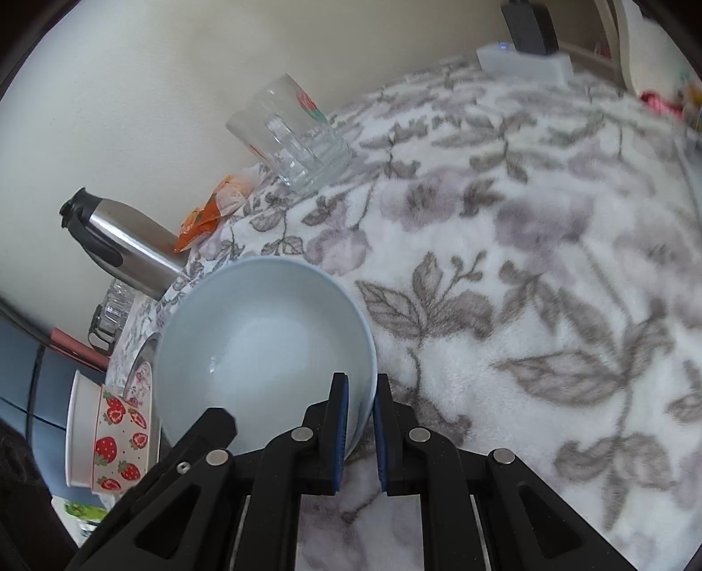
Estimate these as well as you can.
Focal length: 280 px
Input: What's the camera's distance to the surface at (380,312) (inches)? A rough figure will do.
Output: 6 in or so.
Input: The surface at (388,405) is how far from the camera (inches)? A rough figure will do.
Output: Maybe 3 in.
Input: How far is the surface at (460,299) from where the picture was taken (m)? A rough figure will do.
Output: 0.13 m or so.
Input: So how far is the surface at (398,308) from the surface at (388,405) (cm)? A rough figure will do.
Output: ~7 cm
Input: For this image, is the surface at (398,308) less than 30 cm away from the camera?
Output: yes
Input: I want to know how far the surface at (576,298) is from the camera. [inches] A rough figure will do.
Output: The surface at (576,298) sits about 4 in away.
